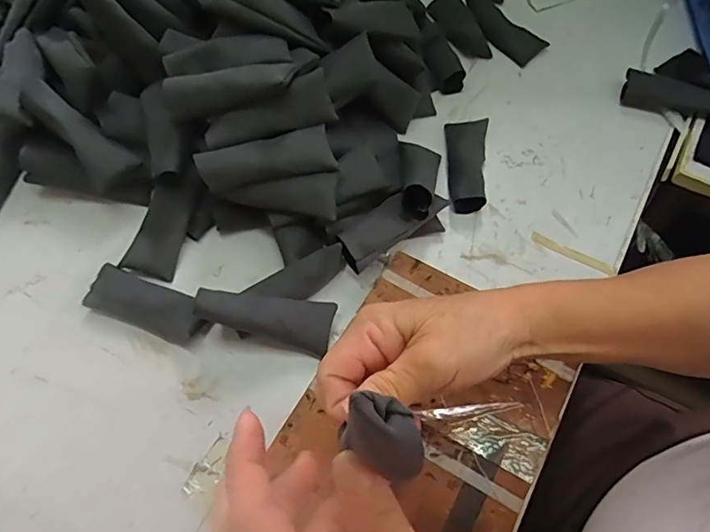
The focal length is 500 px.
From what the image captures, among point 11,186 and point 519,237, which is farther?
point 11,186

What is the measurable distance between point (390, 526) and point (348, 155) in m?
0.333

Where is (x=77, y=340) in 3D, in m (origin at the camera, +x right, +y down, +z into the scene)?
(-0.227, 0.061, 0.442)

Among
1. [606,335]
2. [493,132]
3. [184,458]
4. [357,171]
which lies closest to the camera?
[606,335]

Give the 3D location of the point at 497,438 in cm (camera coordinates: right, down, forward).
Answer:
(10.7, 12.9, 36.2)

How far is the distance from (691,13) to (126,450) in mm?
716

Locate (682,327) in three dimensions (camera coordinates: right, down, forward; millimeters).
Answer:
(186, 35, 263)

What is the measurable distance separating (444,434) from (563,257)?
0.634 ft

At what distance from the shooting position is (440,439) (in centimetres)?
36.3

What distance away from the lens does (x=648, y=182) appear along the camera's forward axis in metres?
0.446

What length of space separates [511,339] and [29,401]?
1.251 ft

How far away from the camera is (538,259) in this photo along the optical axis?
1.425ft

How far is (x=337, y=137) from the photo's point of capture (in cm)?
45.3

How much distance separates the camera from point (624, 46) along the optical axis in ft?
1.717

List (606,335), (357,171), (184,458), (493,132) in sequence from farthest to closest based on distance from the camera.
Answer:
(493,132), (357,171), (184,458), (606,335)

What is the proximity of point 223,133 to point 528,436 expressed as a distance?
1.101 ft

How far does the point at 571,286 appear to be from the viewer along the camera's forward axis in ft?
0.901

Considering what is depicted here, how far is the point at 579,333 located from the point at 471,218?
213 mm

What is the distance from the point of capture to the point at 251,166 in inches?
16.15

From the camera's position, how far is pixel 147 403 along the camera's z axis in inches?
16.17

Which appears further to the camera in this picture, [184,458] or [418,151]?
[418,151]

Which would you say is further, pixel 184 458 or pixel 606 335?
pixel 184 458

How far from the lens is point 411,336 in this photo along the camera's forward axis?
9.72 inches
